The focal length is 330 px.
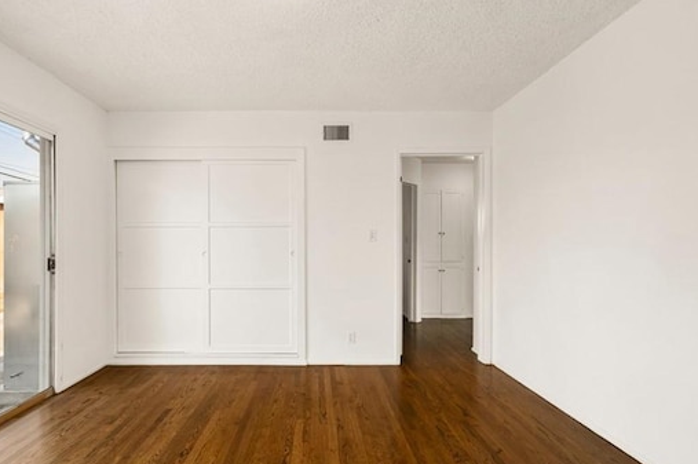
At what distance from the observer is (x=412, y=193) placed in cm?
531

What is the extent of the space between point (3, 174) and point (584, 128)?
162 inches

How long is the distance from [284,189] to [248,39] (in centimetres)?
150

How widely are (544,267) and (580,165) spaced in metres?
0.82

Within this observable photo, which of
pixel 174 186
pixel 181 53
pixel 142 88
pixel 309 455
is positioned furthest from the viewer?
pixel 174 186

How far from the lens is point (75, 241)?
273 cm

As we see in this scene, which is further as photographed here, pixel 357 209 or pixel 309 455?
pixel 357 209

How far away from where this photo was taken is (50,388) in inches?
96.2

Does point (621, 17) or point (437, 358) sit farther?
point (437, 358)

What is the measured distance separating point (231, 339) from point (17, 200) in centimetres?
215

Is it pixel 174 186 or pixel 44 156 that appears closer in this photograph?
pixel 44 156

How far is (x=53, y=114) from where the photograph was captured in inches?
97.7

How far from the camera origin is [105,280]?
10.2ft

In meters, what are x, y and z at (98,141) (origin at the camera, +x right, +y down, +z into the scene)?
(-2.51, -0.90, 3.06)

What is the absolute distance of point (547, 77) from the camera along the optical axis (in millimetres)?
2810

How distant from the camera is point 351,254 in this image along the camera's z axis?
11.3ft

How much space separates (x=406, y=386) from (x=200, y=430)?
5.60ft

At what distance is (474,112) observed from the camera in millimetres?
3587

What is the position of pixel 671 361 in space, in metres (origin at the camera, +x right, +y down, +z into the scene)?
(1.65, 0.68, 1.89)

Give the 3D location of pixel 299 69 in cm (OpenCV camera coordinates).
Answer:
(-41, -126, 257)

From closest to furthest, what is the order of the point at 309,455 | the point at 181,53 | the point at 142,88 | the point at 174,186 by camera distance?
the point at 309,455
the point at 181,53
the point at 142,88
the point at 174,186

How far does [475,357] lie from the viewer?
372cm

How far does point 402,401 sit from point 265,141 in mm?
2709
